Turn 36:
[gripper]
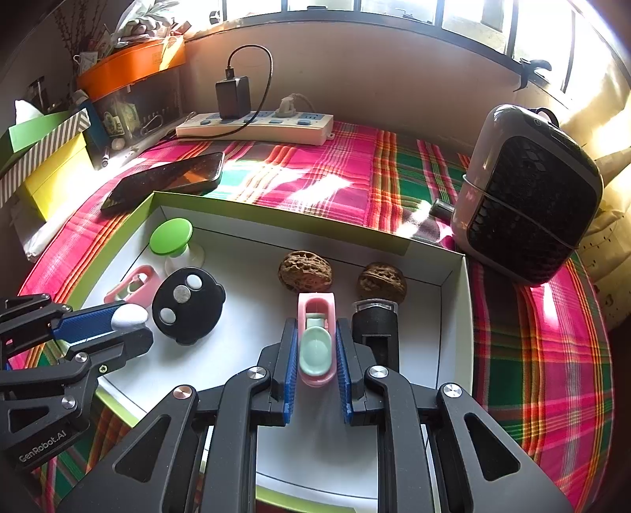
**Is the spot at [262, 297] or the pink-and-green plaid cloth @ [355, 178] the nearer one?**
the spot at [262, 297]

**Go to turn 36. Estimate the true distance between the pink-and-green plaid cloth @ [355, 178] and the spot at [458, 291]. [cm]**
around 16.7 centimeters

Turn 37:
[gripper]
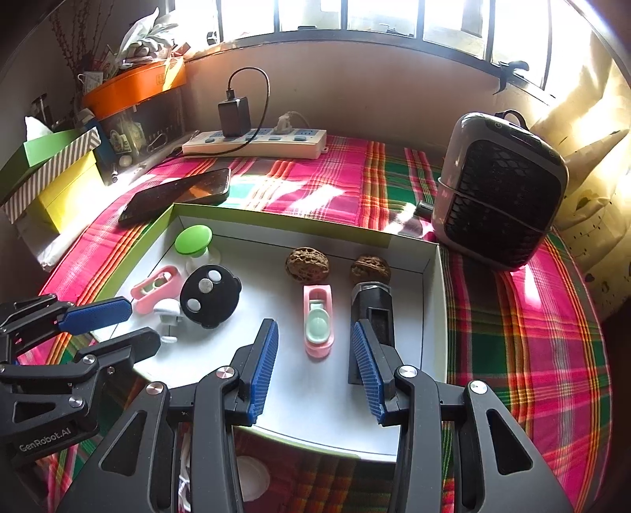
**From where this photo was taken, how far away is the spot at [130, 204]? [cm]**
around 26.2 centimeters

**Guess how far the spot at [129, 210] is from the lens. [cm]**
around 25.2 centimeters

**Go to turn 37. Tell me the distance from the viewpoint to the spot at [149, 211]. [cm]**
around 24.6 centimeters

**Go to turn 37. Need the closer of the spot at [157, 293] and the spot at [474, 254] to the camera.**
the spot at [157, 293]

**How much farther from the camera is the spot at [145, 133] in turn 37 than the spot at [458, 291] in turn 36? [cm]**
25.7 centimeters

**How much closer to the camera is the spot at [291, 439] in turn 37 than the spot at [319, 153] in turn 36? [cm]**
16.9 centimeters

